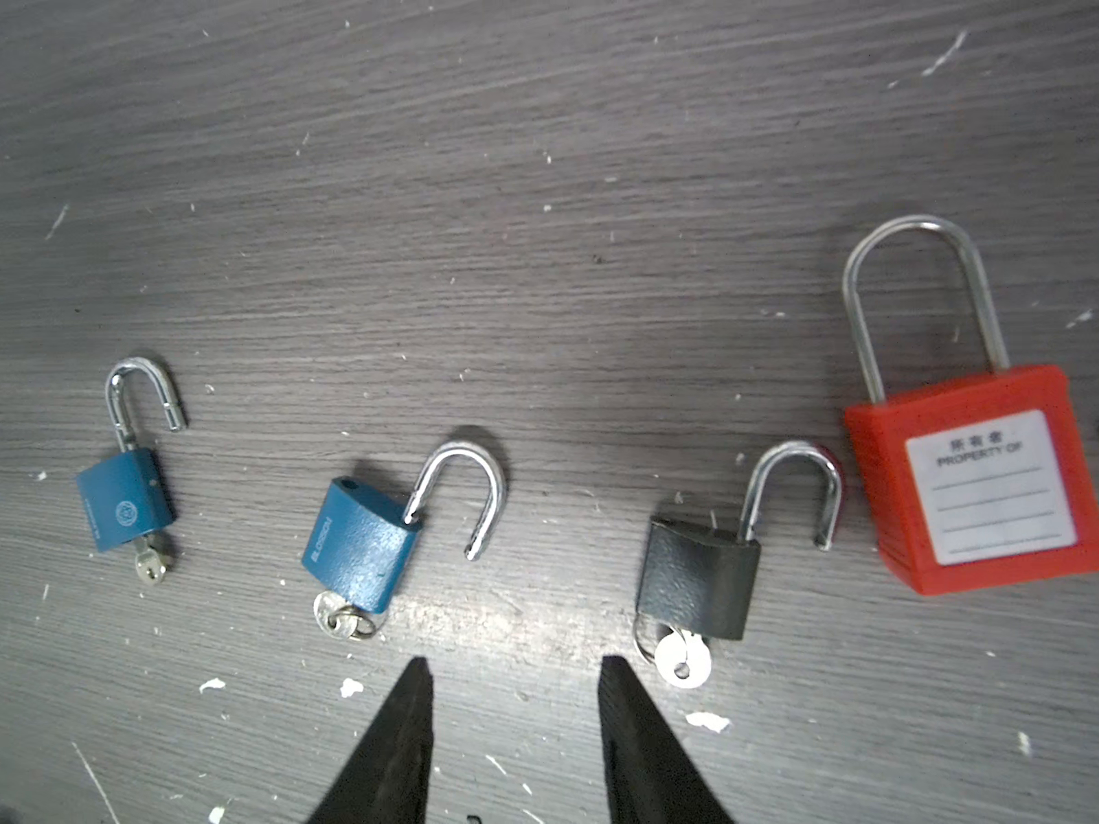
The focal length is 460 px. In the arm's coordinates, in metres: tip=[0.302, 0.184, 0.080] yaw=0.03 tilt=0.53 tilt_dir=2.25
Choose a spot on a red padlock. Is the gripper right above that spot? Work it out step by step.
Red padlock: at (978, 478)
Spot straight below the gripper: (579, 563)
Offset right in the image ≈ 0.099 m
Offset up in the image ≈ 0.036 m
Image right, in the arm's axes = (cos(yaw), sin(yaw)) = (cos(0.03), sin(0.03)) = (1.000, 0.030)
Image up, in the arm's axes = (-sin(yaw), cos(yaw)) = (-0.030, 1.000)
Move = offset right · image right + offset up · image up = 0.099 · (1.000, 0.030) + 0.036 · (-0.030, 1.000) = (0.098, 0.039) m
Goal = tip + move = (0.302, 0.184) + (0.098, 0.039) = (0.400, 0.223) m
Length of the move = √(0.098² + 0.039²) = 0.105 m
Lined up (within 0.02 m)? 0.105 ≥ 0.02, so no
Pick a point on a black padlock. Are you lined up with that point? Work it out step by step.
Black padlock: at (700, 590)
Spot straight below the gripper: (579, 563)
Offset right in the image ≈ 0.039 m
Offset up in the image ≈ 0.001 m
Image right, in the arm's axes = (cos(yaw), sin(yaw)) = (cos(0.03), sin(0.03)) = (1.000, 0.030)
Image up, in the arm's axes = (-sin(yaw), cos(yaw)) = (-0.030, 1.000)
Move = offset right · image right + offset up · image up = 0.039 · (1.000, 0.030) + 0.001 · (-0.030, 1.000) = (0.039, 0.002) m
Goal = tip + move = (0.302, 0.184) + (0.039, 0.002) = (0.341, 0.186) m
Length of the move = √(0.039² + 0.002²) = 0.039 m
Lined up (within 0.02 m)? 0.039 ≥ 0.02, so no
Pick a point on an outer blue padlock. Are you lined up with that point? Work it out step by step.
Outer blue padlock: at (127, 499)
Spot straight below the gripper: (579, 563)
Offset right in the image ≈ -0.192 m
Offset up in the image ≈ 0.013 m
Image right, in the arm's axes = (cos(yaw), sin(yaw)) = (cos(0.03), sin(0.03)) = (1.000, 0.030)
Image up, in the arm's axes = (-sin(yaw), cos(yaw)) = (-0.030, 1.000)
Move = offset right · image right + offset up · image up = -0.192 · (1.000, 0.030) + 0.013 · (-0.030, 1.000) = (-0.192, 0.007) m
Goal = tip + move = (0.302, 0.184) + (-0.192, 0.007) = (0.110, 0.191) m
Length of the move = √((-0.192)² + 0.007²) = 0.192 m
Lined up (within 0.02 m)? 0.192 ≥ 0.02, so no
